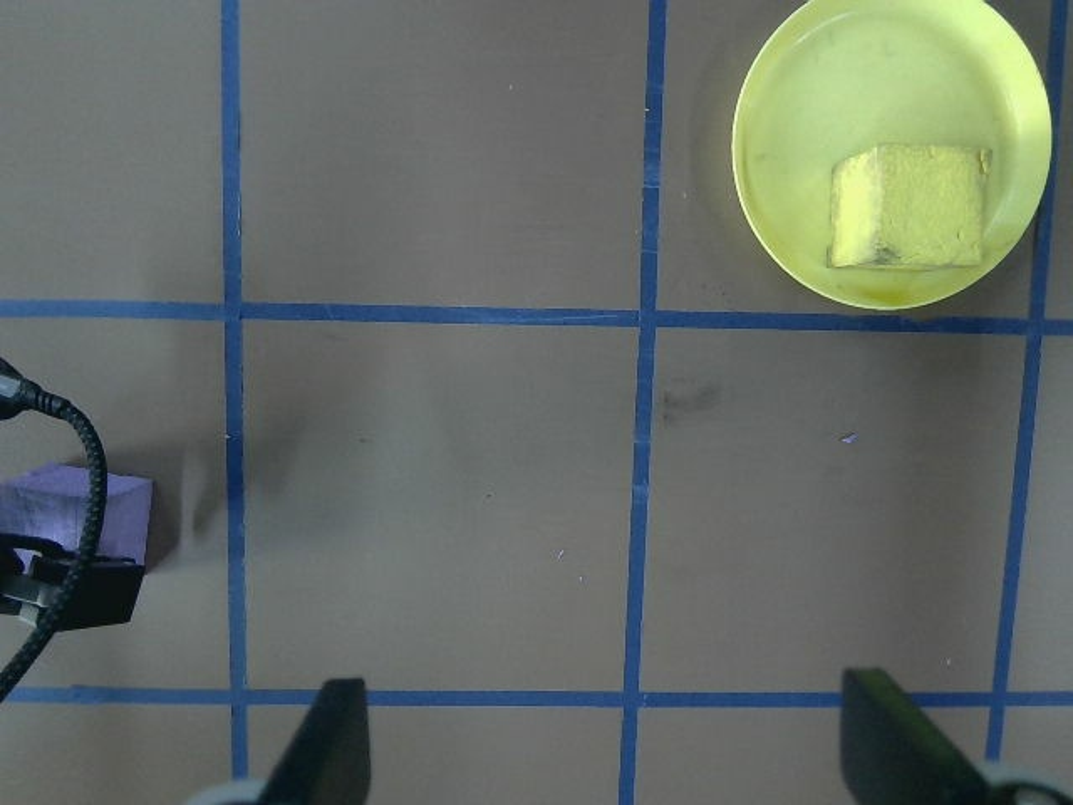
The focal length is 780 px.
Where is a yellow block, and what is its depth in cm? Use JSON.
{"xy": [911, 205], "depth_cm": 40.7}
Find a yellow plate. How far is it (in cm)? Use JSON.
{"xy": [788, 133], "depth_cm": 45.0}
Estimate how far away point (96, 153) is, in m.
0.441
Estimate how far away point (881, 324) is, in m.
0.467
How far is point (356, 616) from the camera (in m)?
0.478
